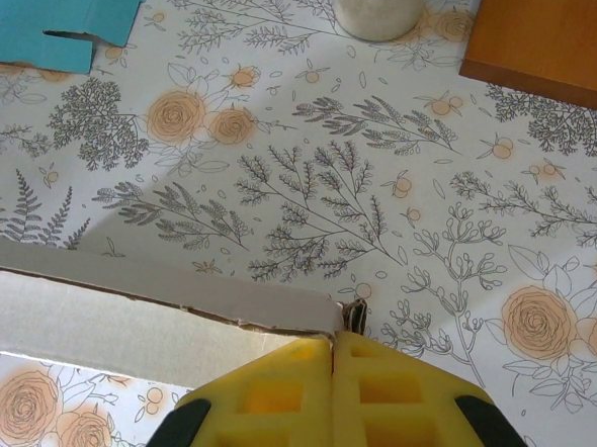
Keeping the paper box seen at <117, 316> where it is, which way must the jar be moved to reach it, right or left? left
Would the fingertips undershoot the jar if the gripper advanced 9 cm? yes
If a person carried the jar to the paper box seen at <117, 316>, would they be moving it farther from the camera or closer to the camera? closer
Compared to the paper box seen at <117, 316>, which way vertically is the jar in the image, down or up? up
